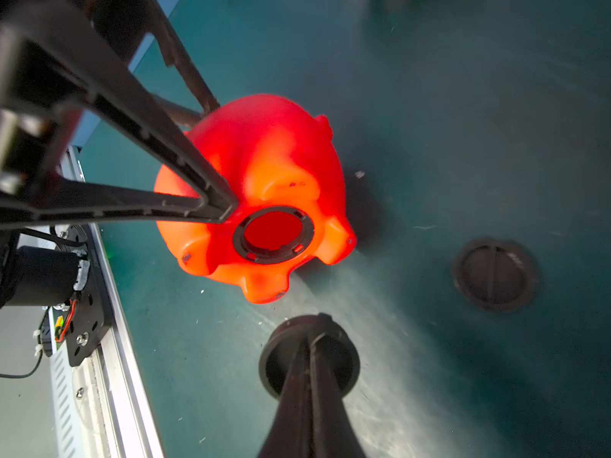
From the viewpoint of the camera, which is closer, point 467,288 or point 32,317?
point 467,288

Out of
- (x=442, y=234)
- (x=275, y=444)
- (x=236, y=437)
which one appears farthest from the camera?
(x=236, y=437)

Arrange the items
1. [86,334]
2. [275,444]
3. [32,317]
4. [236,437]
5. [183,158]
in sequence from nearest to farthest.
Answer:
[275,444] < [183,158] < [236,437] < [86,334] < [32,317]

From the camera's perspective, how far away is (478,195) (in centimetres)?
15.6

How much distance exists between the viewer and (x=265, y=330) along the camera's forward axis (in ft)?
0.655

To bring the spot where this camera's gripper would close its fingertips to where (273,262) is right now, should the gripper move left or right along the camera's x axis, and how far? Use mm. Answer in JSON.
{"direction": "left", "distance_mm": 19}

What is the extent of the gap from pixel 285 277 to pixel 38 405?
381 mm

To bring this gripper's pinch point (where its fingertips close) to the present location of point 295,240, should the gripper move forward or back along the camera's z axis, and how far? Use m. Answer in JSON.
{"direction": "forward", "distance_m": 0.056}

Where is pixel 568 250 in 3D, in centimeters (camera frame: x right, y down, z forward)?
(13.4, 1.0, 13.2)

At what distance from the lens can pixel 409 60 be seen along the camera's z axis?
20.0 cm

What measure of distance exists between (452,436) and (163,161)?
0.595 ft

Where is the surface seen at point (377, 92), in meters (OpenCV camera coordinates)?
(0.058, -0.104, 0.207)

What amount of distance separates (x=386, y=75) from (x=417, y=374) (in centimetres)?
20.2

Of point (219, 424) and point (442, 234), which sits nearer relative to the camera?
point (442, 234)

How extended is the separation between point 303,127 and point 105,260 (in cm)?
33.3

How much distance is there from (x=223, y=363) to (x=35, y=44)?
0.677 feet

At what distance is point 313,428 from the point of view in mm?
69

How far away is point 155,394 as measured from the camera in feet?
0.767

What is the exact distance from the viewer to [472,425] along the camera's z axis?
0.133 metres

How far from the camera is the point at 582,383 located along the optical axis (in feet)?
0.394

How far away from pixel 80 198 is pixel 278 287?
101 millimetres

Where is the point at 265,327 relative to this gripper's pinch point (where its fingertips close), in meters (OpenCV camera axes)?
(-0.030, 0.023, 0.103)

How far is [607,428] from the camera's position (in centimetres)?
11.4

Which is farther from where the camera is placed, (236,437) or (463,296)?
(236,437)

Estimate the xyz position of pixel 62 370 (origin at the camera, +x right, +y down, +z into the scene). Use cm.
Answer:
(-28.6, 15.5, 30.6)

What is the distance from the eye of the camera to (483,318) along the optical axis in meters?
0.141

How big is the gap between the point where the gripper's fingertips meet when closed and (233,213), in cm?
6.7
